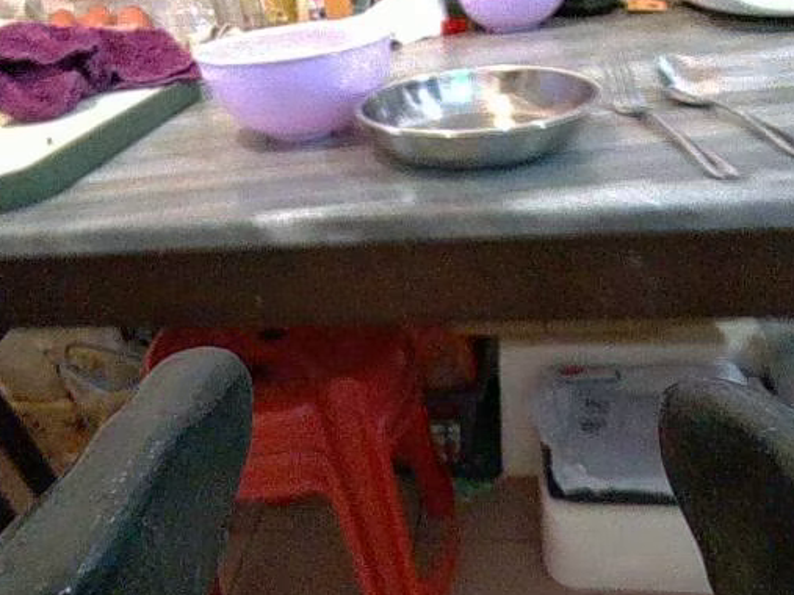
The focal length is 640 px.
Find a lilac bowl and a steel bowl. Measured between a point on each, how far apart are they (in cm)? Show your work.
Lilac bowl: at (295, 82), depth ≈ 41.0 cm
Steel bowl: at (548, 100), depth ≈ 43.8 cm
Difference in the image plane ≈ 16.9 cm
Depth difference = 43.8 - 41.0 = 2.8 cm
Total distance = sqrt(difference in the image plane^2 + depth difference^2) = sqrt(16.9^2 + 2.8^2) = 17.1 cm
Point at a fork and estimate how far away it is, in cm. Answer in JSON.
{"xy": [628, 102], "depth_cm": 47.9}
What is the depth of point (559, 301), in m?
0.366
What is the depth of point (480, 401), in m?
1.076
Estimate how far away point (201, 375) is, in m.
0.089
